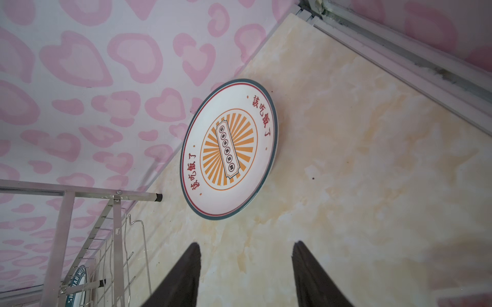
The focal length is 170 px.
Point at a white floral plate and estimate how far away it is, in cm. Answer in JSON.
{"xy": [229, 145], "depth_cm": 27.0}
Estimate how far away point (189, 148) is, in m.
0.319
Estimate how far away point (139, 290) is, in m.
0.342
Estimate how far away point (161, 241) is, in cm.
33.7
